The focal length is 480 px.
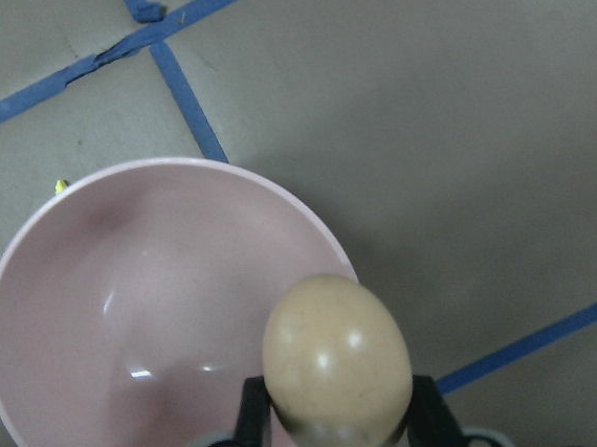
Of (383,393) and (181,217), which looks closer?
(383,393)

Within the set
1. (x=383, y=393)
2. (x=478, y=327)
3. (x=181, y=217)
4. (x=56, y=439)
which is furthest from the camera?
(x=478, y=327)

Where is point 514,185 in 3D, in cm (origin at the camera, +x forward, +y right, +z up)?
(26.3, 11.8, 2.1)

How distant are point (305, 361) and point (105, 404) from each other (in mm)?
138

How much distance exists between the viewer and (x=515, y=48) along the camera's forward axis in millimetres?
257

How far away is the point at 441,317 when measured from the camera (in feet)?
0.882

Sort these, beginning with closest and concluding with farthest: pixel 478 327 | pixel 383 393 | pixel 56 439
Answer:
pixel 383 393, pixel 56 439, pixel 478 327

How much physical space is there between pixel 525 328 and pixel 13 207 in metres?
0.287

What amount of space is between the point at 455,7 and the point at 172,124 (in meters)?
0.160

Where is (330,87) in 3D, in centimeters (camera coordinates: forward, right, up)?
(25.6, 1.7, 7.2)

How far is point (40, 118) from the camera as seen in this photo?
0.255 meters

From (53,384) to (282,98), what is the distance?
176 mm

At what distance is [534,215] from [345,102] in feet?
0.397

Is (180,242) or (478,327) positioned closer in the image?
(180,242)

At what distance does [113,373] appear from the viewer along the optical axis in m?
0.243

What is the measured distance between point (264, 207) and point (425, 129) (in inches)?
3.96

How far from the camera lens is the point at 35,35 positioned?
251 millimetres

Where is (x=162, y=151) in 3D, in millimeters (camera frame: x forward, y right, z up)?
(257, -72, 38)

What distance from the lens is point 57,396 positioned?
0.708ft

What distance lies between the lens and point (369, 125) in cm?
25.9

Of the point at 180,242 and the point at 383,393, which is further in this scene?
the point at 180,242

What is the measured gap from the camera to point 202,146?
0.846 feet

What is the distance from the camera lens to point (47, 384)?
214 mm
